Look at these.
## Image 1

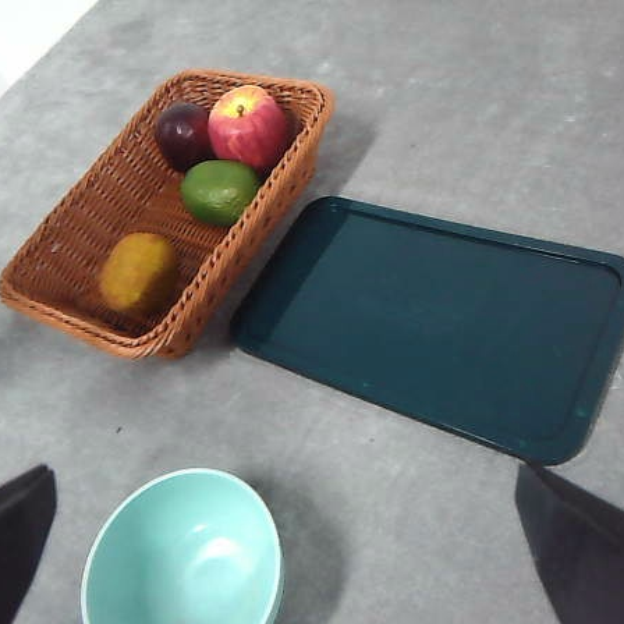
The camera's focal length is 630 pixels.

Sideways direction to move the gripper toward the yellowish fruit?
left
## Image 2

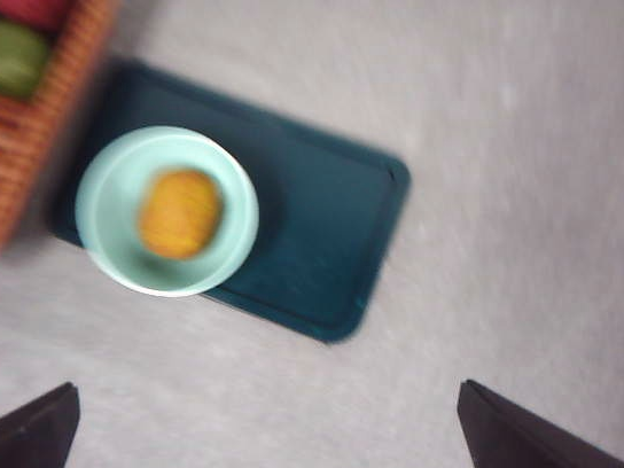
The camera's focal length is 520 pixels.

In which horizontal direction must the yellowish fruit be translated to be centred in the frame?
right
